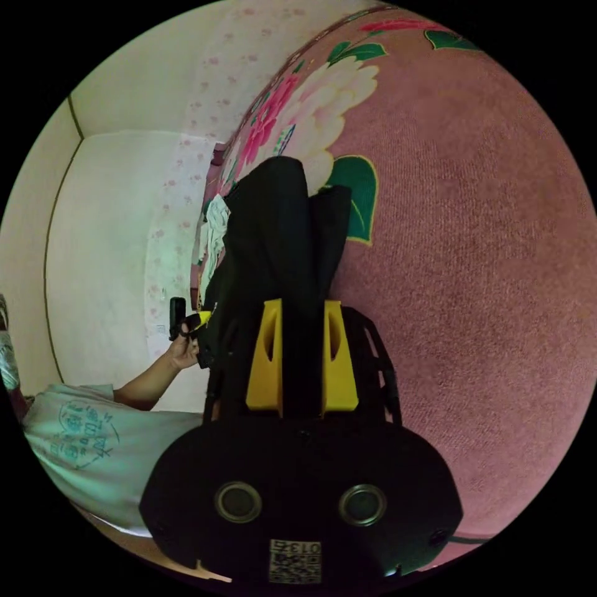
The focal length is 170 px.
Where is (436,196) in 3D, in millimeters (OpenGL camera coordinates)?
(117, 91, -102)

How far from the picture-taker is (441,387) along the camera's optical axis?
0.099m

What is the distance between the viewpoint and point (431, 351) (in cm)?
11.0

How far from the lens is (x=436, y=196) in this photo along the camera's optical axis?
4.02 inches

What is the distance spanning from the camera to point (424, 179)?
108mm

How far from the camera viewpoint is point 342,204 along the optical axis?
6.97 inches

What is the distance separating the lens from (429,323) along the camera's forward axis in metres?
0.114

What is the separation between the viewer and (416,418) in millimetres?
110

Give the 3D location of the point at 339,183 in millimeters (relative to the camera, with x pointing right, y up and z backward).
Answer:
(52, 159, -194)

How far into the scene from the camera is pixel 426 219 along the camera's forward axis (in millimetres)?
113

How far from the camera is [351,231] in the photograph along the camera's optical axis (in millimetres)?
181
